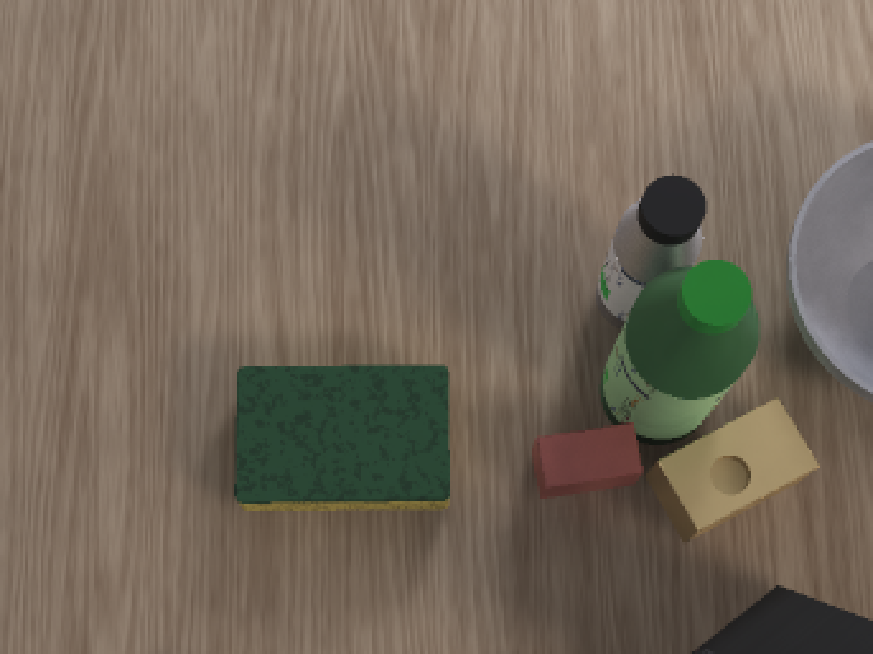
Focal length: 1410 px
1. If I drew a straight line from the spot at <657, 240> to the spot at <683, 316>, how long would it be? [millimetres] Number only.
60
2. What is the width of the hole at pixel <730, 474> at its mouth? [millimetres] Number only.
21
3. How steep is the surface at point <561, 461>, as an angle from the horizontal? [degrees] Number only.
0
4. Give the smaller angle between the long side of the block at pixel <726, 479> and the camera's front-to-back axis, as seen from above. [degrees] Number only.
60
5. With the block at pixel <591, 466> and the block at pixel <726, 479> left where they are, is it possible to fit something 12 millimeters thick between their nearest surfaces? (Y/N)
N
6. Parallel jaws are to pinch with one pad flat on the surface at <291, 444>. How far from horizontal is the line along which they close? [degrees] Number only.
90
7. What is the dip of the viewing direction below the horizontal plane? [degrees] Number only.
72
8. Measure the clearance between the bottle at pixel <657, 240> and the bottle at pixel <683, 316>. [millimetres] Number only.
4
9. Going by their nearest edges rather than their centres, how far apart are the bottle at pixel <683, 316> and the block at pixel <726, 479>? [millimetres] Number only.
8
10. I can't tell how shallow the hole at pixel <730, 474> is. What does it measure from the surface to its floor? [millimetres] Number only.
8
